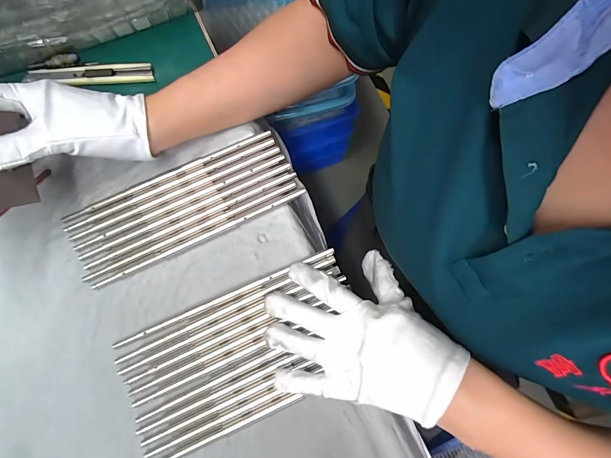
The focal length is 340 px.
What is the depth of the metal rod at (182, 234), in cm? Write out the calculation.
Endpoints: (83, 281), (300, 182)
Actual size: about 22.6 cm
Size in the image = sqrt((300 - 83)^2 + (281 - 182)^2) = 239 px
Depth = focal length * actual size / size in the image = 340 * 22.6 / 239 = 32.2 cm
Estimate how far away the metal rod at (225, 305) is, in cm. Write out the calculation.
Endpoints: (117, 362), (338, 265)
Actual size: about 22.1 cm
Size in the image = sqrt((338 - 117)^2 + (362 - 265)^2) = 241 px
Depth = focal length * actual size / size in the image = 340 * 22.1 / 241 = 31.2 cm
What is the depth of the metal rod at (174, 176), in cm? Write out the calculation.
Endpoints: (70, 230), (276, 141)
Actual size: about 21.7 cm
Size in the image = sqrt((276 - 70)^2 + (230 - 141)^2) = 224 px
Depth = focal length * actual size / size in the image = 340 * 21.7 / 224 = 32.9 cm
